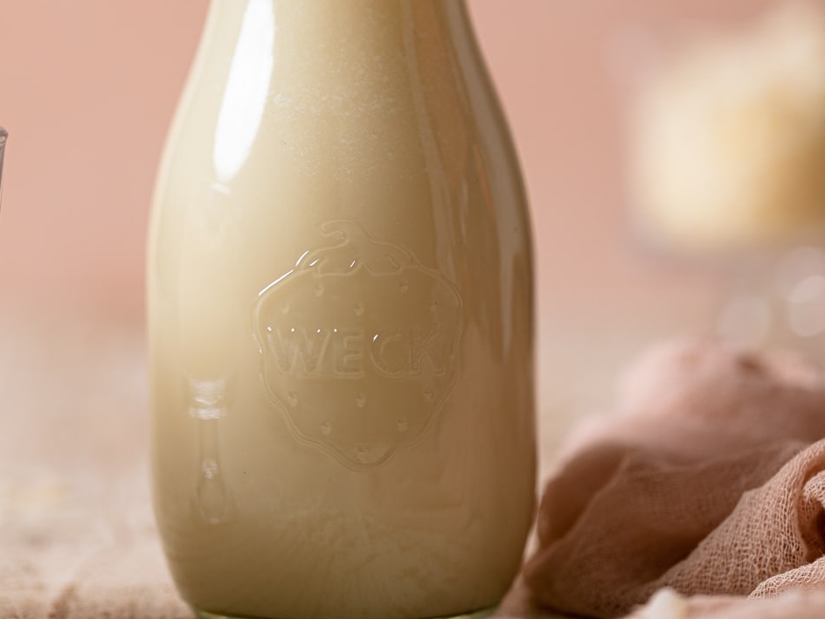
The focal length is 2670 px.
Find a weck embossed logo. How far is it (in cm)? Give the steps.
Position in the image: (357, 344)
Edges: (351, 221), (363, 468)
Apparent size = sqrt((363 - 351)^2 + (468 - 221)^2) = 247 px
True size: about 4.9 cm
Distance = focal length * true size / apparent size = 2670 * 4.9 / 247 = 53.0 cm
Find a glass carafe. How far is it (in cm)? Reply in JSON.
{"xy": [337, 202], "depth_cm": 53.5}
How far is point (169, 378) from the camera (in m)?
0.549
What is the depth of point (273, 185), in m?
0.538
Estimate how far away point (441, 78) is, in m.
0.548
